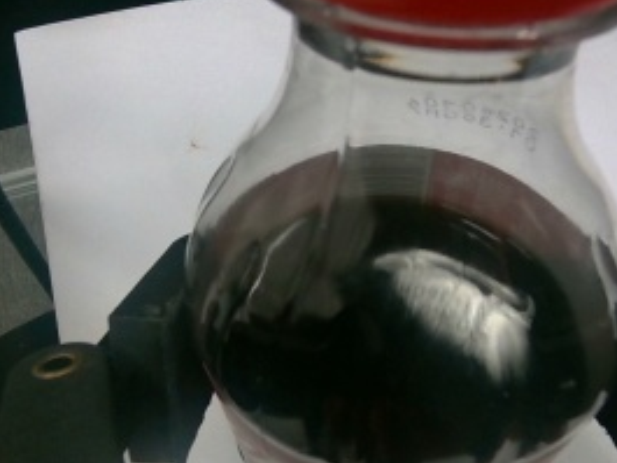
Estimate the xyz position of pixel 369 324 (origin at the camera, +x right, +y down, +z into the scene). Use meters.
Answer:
(0.008, 0.012, 0.063)

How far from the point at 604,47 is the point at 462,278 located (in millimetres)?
370

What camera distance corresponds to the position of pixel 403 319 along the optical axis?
0.062 metres

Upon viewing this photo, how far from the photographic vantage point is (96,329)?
8.40 inches

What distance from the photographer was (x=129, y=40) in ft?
1.269

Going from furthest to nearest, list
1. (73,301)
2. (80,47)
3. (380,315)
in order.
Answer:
(80,47) > (73,301) > (380,315)

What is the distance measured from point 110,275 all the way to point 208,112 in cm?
12.8

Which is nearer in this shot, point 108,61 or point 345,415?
point 345,415

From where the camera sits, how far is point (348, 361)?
63 mm

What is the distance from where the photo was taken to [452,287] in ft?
0.203

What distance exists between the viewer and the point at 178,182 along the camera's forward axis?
272 millimetres

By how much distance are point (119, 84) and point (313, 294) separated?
32.4cm

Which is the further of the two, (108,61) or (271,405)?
(108,61)

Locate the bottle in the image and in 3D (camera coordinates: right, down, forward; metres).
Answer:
(406, 336), at (0.012, 0.013, 0.062)

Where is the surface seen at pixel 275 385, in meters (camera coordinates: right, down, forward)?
(-0.004, 0.020, 0.067)

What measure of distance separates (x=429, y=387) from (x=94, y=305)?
7.55 inches

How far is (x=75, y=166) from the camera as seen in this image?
28.6cm

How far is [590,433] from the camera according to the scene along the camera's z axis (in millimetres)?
167
